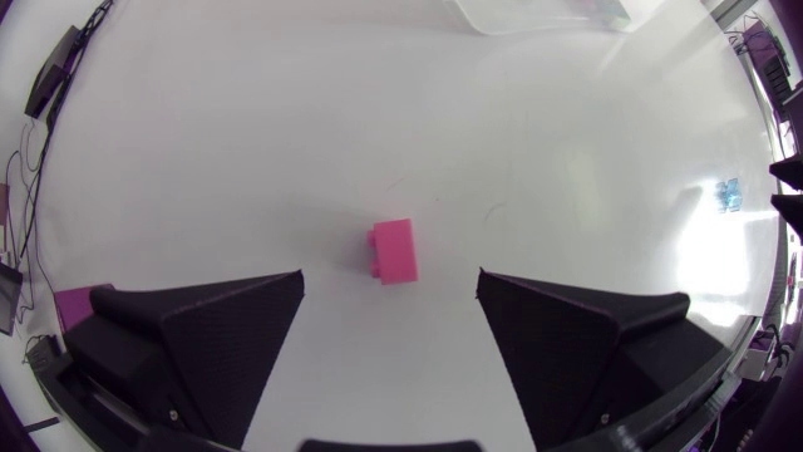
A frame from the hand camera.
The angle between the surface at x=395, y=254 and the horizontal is 2°.
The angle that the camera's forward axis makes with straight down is 3°.
